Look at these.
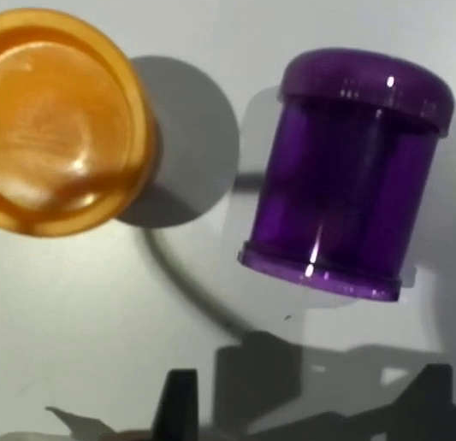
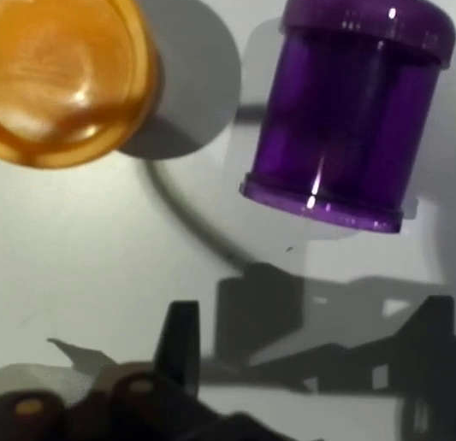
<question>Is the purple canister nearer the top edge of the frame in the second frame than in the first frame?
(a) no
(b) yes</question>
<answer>b</answer>
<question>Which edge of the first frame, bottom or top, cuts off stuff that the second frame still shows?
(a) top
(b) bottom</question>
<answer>b</answer>
